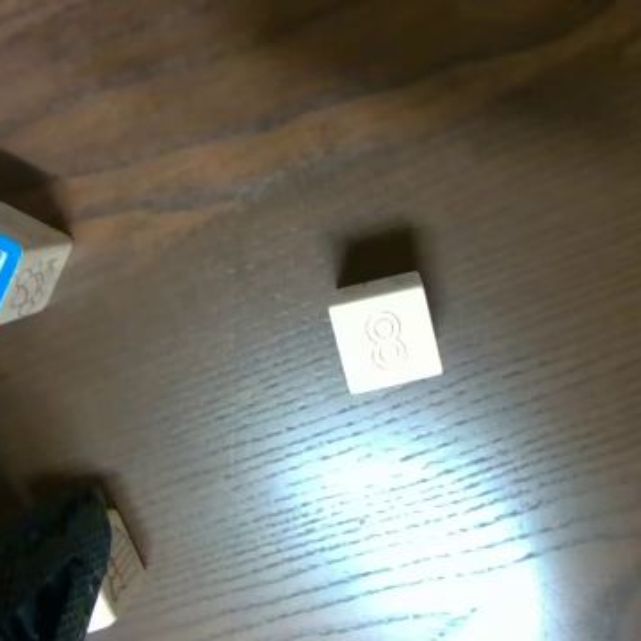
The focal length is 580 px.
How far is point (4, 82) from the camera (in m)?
0.194
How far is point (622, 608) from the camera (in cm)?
23.3
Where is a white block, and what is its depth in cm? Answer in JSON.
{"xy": [378, 312], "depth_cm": 17.8}
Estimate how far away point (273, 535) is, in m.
0.227
